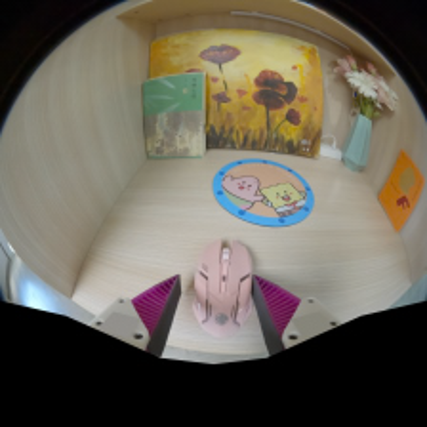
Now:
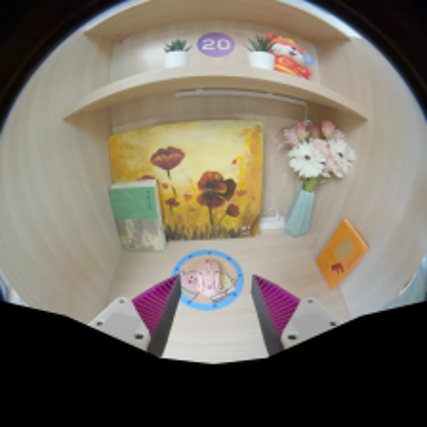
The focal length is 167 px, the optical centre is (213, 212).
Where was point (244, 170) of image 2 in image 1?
[305, 78]
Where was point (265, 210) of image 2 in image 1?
[323, 135]
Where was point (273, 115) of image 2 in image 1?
[323, 48]
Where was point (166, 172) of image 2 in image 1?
[218, 66]
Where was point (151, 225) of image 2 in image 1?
[191, 120]
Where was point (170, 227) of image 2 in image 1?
[214, 129]
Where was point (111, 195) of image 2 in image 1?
[144, 88]
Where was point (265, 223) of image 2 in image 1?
[323, 149]
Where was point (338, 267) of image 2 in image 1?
[403, 202]
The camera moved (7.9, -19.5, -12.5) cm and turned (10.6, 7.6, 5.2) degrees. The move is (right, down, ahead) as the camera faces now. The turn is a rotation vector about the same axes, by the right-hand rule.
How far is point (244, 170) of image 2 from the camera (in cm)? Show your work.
Match in image 1: (305, 78)
Lens distortion: too large to triangulate
Estimated depth ≈ 49.3 cm
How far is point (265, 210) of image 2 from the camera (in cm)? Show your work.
Match in image 1: (323, 135)
Lens distortion: too large to triangulate
Estimated depth ≈ 66.0 cm
